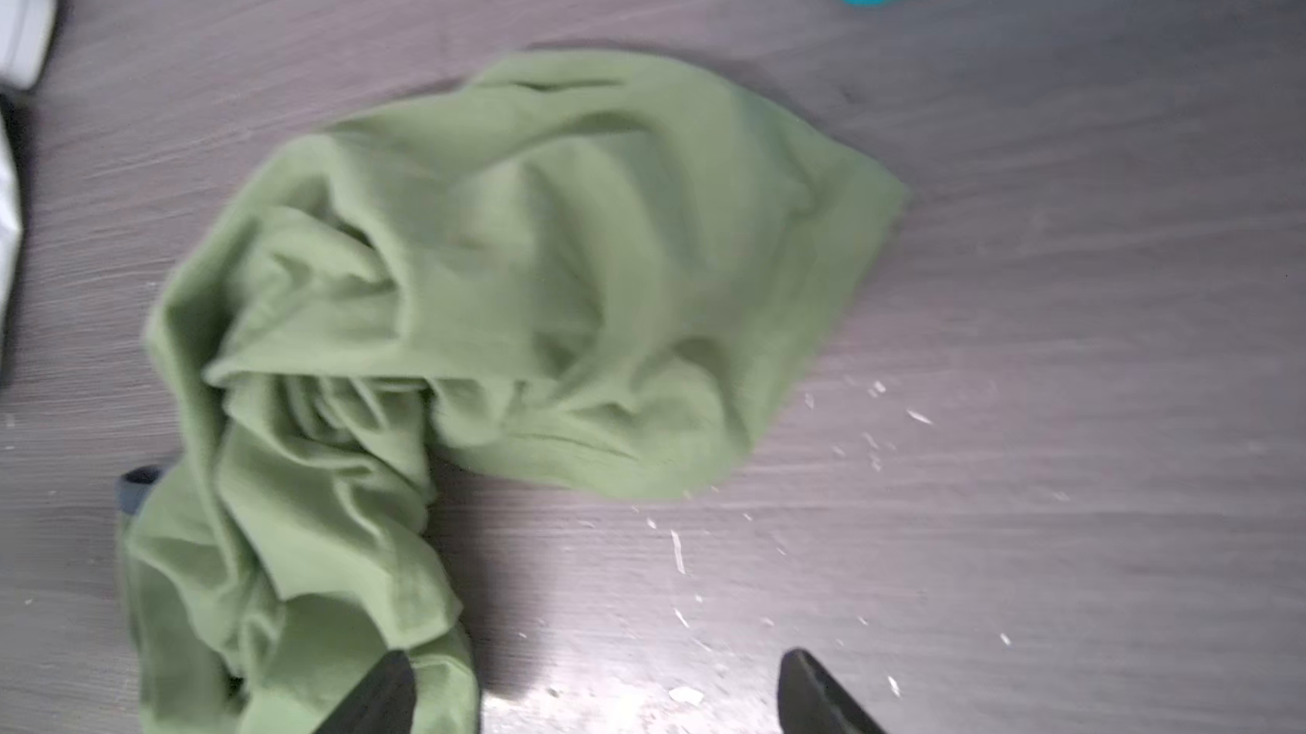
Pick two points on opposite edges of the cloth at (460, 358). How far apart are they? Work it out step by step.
Real span ~ 38.4 cm
Edge pixels: (142, 714), (714, 75)
Span in the image = sqrt((714 - 142)**2 + (714 - 75)**2) = 858 px
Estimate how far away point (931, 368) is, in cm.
19.9
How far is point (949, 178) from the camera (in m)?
0.200
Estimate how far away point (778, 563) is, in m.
0.213
